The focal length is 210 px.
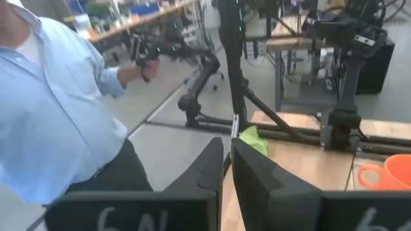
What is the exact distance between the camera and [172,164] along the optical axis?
2.053m

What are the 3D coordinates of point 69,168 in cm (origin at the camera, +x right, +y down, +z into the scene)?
(-42.8, 16.4, 65.8)

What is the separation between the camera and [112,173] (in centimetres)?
79.0

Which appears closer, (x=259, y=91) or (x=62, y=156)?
(x=62, y=156)

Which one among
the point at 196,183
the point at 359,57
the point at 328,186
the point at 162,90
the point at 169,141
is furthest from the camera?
the point at 162,90

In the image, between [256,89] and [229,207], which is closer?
[229,207]

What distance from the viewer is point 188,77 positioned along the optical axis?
374.2 centimetres

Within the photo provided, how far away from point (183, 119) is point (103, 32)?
193.6cm

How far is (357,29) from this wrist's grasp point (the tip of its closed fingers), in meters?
0.488

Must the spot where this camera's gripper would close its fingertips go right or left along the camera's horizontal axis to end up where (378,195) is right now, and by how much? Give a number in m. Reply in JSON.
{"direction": "right", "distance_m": 0.020}

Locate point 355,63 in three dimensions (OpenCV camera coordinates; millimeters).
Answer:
(384, -134, 530)

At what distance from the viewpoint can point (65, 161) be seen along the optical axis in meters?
0.644

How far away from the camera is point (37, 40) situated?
566 millimetres

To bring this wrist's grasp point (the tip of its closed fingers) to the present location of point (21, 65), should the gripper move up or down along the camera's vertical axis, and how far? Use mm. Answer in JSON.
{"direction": "up", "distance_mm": 147}

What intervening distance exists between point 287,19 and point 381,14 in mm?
1811

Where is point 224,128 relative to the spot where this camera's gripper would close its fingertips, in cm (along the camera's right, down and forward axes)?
(7.4, 3.6, 82.8)

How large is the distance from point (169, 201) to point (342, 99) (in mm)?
749

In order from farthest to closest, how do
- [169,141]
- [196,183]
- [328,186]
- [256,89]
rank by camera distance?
[256,89], [169,141], [328,186], [196,183]

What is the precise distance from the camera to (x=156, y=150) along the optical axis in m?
2.272

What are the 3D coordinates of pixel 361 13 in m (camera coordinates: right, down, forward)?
(0.327, -0.215, 0.433)

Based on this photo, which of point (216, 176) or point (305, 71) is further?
point (305, 71)

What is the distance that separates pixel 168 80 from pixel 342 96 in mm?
3371

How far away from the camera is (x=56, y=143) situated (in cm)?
61.0

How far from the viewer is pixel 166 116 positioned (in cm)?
278.8

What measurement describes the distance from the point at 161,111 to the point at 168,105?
171 mm

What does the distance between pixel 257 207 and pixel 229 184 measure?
0.664m

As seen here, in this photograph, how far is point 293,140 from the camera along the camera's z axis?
2.611 ft
